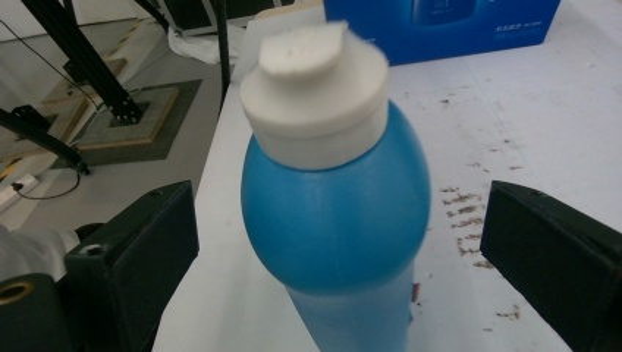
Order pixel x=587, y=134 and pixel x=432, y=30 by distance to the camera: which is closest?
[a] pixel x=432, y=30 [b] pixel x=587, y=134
[b]
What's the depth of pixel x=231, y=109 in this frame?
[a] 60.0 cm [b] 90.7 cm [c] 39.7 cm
[c]
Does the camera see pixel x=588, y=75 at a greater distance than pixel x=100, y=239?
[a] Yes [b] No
[a]
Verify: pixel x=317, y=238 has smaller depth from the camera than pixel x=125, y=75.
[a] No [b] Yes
[b]
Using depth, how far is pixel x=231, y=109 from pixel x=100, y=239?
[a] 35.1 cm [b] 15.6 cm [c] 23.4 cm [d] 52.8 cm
[a]
